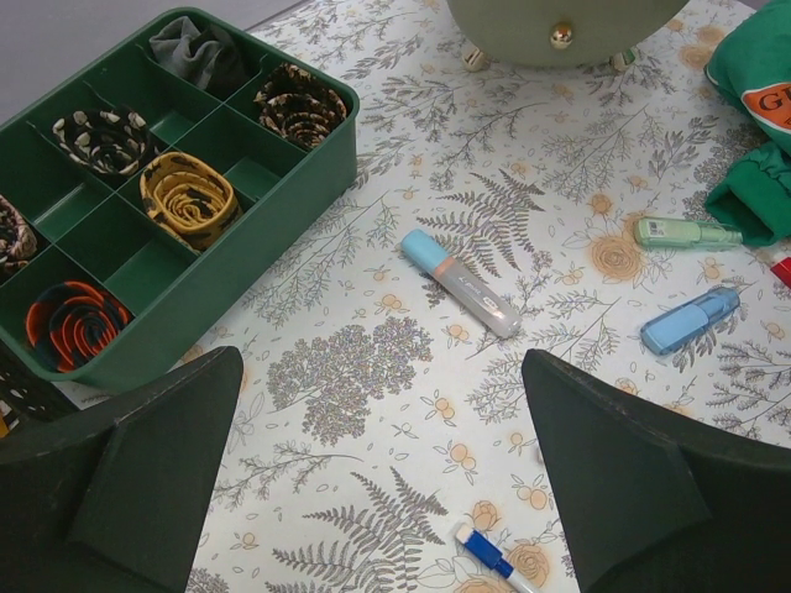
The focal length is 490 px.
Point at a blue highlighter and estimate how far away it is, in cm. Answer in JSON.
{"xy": [665, 334], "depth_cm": 36.3}
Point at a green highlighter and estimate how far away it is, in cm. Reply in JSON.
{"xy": [674, 234], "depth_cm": 40.1}
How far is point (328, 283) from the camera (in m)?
0.411
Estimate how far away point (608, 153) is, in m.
0.459
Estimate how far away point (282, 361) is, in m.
0.383
